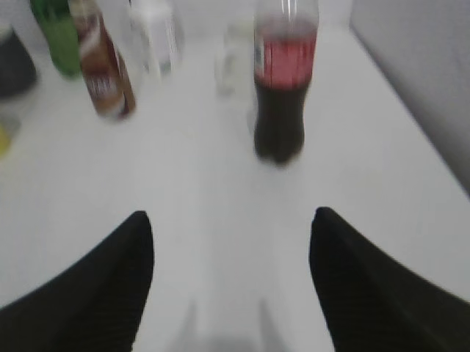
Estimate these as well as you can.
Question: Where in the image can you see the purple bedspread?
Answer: I don't see the purple bedspread anywhere in the frame.

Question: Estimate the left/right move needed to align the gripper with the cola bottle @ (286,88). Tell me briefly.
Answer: Roughly 2.1 inches to the right for the cola bottle @ (286,88).

